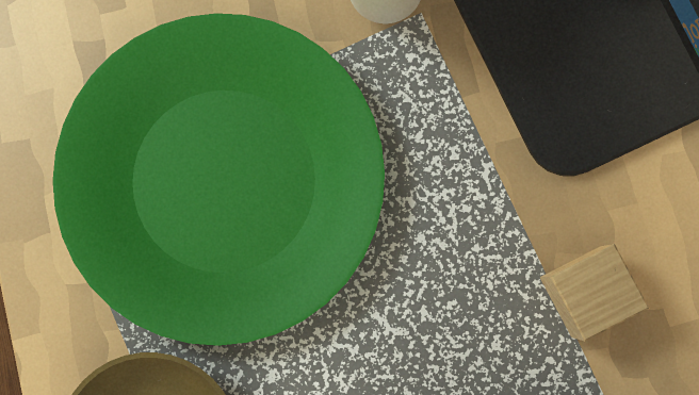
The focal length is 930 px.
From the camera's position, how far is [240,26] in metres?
0.554

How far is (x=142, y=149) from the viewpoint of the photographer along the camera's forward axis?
56.7 centimetres

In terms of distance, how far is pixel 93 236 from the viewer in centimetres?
55.1

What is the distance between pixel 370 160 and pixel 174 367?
16.7cm

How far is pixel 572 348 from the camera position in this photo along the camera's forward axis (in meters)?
0.547

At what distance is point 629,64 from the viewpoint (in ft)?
1.814

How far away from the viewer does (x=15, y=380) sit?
1470mm

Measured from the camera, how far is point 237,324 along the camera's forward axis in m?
0.539

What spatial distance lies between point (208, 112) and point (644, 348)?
0.974ft

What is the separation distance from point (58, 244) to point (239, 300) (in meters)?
0.120

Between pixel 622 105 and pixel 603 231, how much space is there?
0.247 ft

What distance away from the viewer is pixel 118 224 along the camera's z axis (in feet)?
1.833

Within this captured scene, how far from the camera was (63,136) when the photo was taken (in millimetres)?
551

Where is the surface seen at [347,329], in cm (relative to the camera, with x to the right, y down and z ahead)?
(-0.1, 7.9, 55.5)

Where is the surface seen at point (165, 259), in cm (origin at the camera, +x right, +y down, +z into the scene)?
(-11.1, 3.7, 55.9)

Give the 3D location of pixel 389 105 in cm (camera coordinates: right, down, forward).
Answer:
(2.4, -5.6, 56.7)
